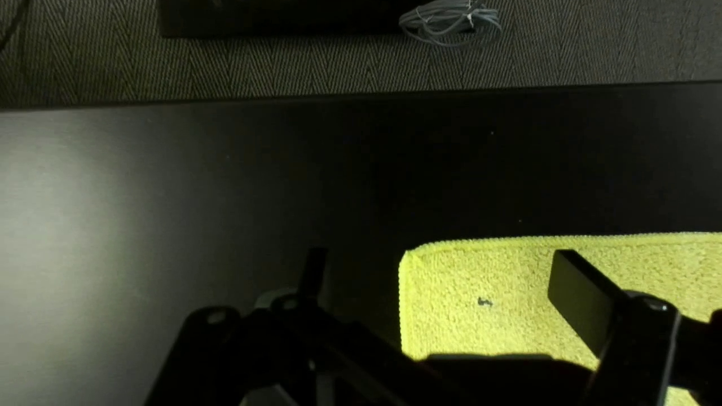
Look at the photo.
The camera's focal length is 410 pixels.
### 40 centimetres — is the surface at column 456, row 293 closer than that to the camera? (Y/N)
Y

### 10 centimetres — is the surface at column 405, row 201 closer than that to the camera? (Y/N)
N

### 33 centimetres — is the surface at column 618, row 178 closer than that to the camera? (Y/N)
Y

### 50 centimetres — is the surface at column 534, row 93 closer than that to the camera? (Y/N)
Y

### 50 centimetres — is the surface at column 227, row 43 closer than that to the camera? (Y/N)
N

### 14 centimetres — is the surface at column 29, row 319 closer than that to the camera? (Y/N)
N

